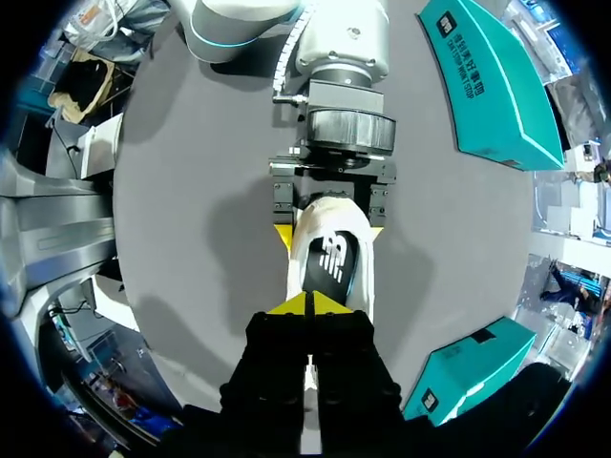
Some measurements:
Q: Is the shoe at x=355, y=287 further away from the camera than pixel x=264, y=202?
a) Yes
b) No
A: b) No
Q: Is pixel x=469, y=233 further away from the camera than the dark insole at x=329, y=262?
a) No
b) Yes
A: b) Yes
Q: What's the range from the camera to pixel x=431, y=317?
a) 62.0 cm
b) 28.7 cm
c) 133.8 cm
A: b) 28.7 cm
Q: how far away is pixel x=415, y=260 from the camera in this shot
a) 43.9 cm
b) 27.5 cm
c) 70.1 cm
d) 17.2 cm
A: b) 27.5 cm
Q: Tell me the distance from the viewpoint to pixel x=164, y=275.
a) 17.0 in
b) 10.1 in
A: b) 10.1 in
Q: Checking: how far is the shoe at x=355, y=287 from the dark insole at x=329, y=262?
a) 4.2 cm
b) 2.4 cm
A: a) 4.2 cm
